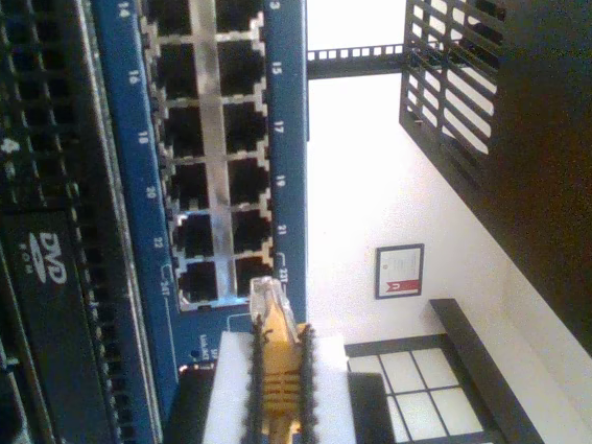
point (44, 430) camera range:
6.7 in
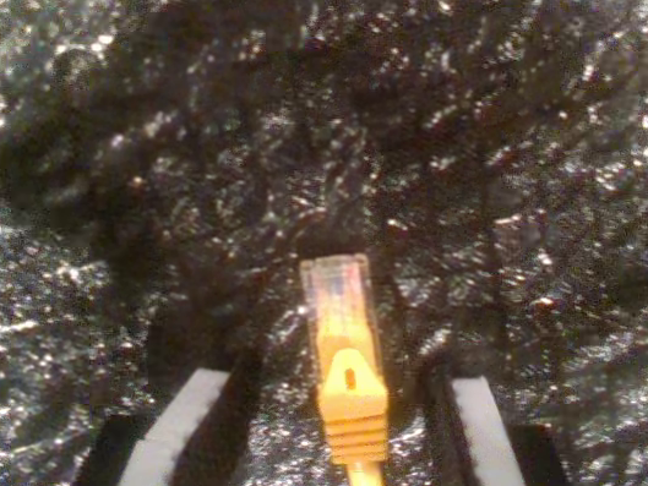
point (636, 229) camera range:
5.2 in
